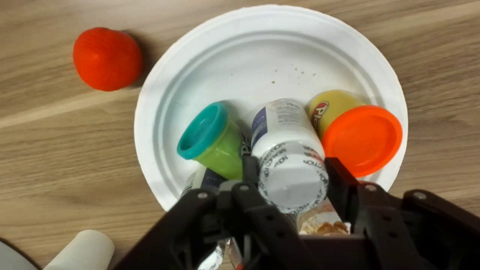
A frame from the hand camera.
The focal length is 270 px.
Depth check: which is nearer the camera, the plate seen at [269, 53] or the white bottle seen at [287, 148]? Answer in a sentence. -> The white bottle is closer to the camera.
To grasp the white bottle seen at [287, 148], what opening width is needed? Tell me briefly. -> The white bottle seen at [287, 148]: about 4.0 centimetres.
